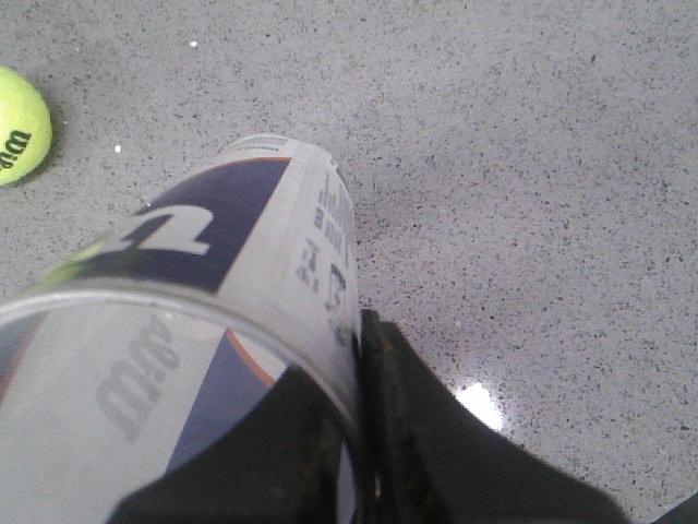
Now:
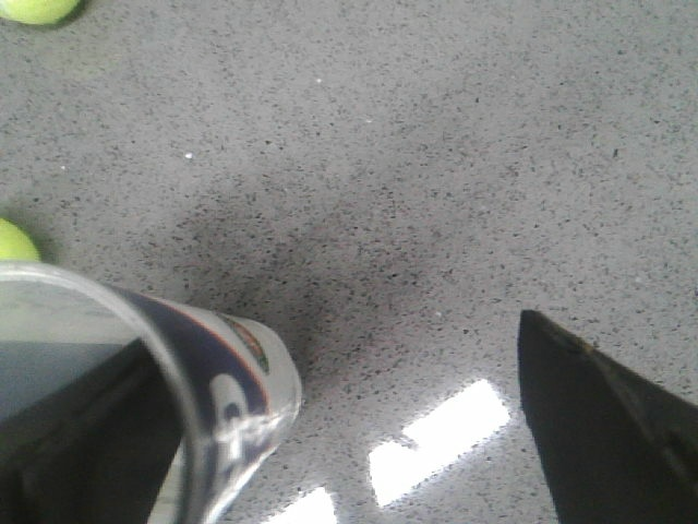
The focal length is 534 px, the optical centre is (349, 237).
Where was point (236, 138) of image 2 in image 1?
[238, 30]
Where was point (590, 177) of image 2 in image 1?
[568, 78]
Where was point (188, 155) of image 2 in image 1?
[193, 43]
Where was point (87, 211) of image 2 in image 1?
[97, 87]
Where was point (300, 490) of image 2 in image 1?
hidden
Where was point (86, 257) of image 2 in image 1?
[93, 128]
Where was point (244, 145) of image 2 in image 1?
[246, 37]
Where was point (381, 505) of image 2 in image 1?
hidden
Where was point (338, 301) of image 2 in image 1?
hidden
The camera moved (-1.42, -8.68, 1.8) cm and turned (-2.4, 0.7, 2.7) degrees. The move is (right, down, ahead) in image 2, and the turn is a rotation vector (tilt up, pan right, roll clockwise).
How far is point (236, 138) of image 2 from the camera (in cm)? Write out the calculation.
Match in image 1: (238, 30)
Lens distortion: small
Corrected for the turn = (238, 30) rotated by (2.4, -0.7, -2.7) degrees = (219, 9)
Parallax in y = 9 - 138 = -129 px
Pixels from centre = 9 - 237 = -228 px
Depth = (focal length * move down - pixels from centre * move ahead) / parallax = (534 * (-8.68) - (-228) * 1.8) / (-129) = (-4635.12 - (-410.4)) / (-129) = -4224.72 / (-129) = 32.7 cm
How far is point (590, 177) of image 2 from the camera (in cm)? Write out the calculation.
Match in image 1: (568, 78)
Lens distortion: small
Corrected for the turn = (568, 78) rotated by (2.4, -0.7, -2.7) degrees = (555, 44)
Parallax in y = 44 - 177 = -133 px
Pixels from centre = 44 - 237 = -193 px
Depth = (focal length * move down - pixels from centre * move ahead) / parallax = (534 * (-8.68) - (-193) * 1.8) / (-133) = (-4635.12 - (-347.4)) / (-133) = -4287.72 / (-133) = 32.2 cm
